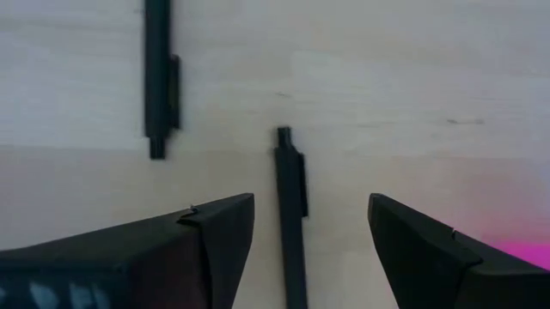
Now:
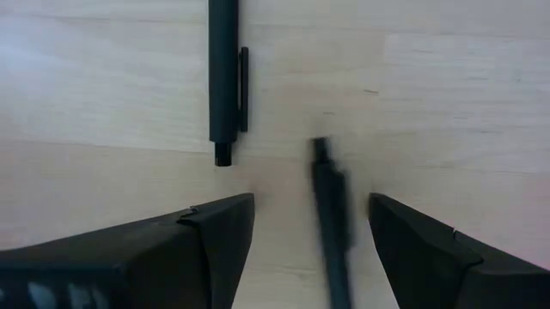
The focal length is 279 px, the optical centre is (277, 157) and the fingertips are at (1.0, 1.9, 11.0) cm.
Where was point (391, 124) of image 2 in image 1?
[303, 120]
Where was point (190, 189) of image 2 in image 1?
[121, 184]
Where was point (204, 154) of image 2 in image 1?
[135, 151]
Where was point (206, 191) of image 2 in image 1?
[139, 185]
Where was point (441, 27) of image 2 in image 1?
[330, 48]
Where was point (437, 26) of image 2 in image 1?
[328, 47]
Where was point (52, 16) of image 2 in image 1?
out of view
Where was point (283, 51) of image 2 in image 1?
[208, 61]
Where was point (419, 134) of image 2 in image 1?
[326, 128]
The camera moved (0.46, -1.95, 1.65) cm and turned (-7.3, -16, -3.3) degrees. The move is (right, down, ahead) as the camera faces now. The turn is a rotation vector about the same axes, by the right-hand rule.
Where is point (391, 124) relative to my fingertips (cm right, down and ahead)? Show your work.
Same point in image 1: (303, 120)
Lens distortion: small
Corrected for the turn = (303, 120) rotated by (7.3, 16, 3.3) degrees = (391, 83)
Disparity in y = 83 - 124 = -41 px
Pixels from centre = 83 - 157 = -74 px
Depth = (focal length * move down - pixels from centre * move ahead) / disparity = (279 * (-1.95) - (-74) * 1.65) / (-41) = (-544.05 - (-122.1)) / (-41) = -421.95 / (-41) = 10.3 cm
Right of the camera = (x - centre x) * depth / focal length = (391 - 277) * 10.3 / 279 = 4.2 cm
Down from the camera = (y - centre y) * depth / focal length = (124 - 157) * 10.3 / 279 = -1.2 cm
From the fingertips = (right, down, depth) - fingertips = (4.2, -1.2, 10.3) - (1.0, 1.9, 11.0) = (3.2, -3.1, -0.7) cm
Is that point where the fingertips would close? no
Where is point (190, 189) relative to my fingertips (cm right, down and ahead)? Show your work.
Same point in image 1: (121, 184)
Lens distortion: small
Corrected for the turn = (121, 184) rotated by (7.3, 16, 3.3) degrees = (212, 141)
Disparity in y = 141 - 189 = -48 px
Pixels from centre = 141 - 157 = -16 px
Depth = (focal length * move down - pixels from centre * move ahead) / disparity = (279 * (-1.95) - (-16) * 1.65) / (-48) = (-544.05 - (-26.4)) / (-48) = -517.65 / (-48) = 10.8 cm
Right of the camera = (x - centre x) * depth / focal length = (190 - 277) * 10.8 / 279 = -3.4 cm
Down from the camera = (y - centre y) * depth / focal length = (189 - 157) * 10.8 / 279 = 1.2 cm
From the fingertips = (right, down, depth) - fingertips = (-3.4, 1.2, 10.8) - (1.0, 1.9, 11.0) = (-4.4, -0.7, -0.2) cm
Is that point where the fingertips would close? maybe
